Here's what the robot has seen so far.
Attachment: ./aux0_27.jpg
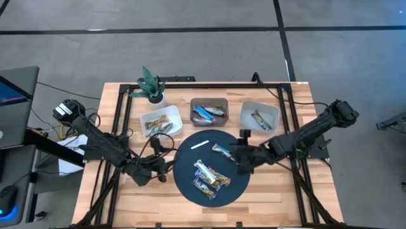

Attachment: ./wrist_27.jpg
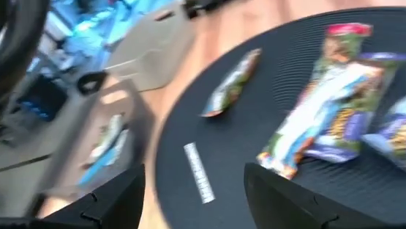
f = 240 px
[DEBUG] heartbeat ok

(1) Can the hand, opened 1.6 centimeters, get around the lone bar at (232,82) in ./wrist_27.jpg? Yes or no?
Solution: No
